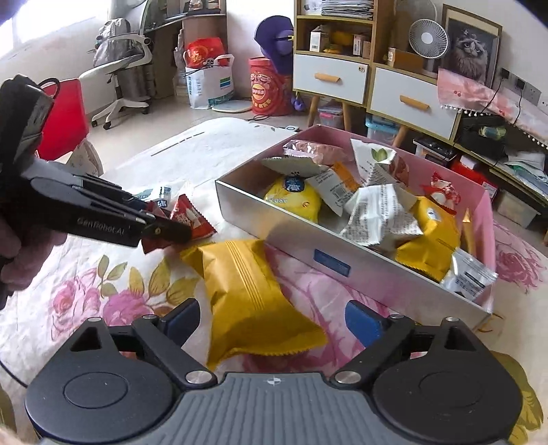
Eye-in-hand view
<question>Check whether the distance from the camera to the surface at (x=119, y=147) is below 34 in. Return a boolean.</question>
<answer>false</answer>
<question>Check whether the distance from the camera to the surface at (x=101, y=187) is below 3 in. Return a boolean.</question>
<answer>false</answer>
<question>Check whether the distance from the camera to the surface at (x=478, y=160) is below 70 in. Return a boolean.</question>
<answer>true</answer>
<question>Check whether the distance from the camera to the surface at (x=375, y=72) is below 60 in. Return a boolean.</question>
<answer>true</answer>
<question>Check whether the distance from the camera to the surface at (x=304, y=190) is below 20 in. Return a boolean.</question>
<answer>true</answer>
